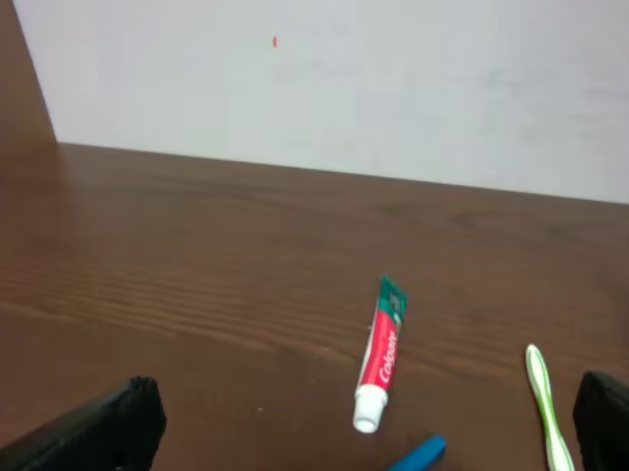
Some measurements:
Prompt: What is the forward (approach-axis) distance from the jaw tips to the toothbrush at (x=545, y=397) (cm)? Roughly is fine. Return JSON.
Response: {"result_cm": 15}

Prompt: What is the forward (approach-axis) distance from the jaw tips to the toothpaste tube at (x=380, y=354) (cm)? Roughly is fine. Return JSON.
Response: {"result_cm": 17}

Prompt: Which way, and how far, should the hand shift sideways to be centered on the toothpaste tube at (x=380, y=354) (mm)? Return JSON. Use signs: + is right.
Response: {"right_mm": 15}

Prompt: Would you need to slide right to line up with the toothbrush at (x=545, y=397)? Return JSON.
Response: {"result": true}

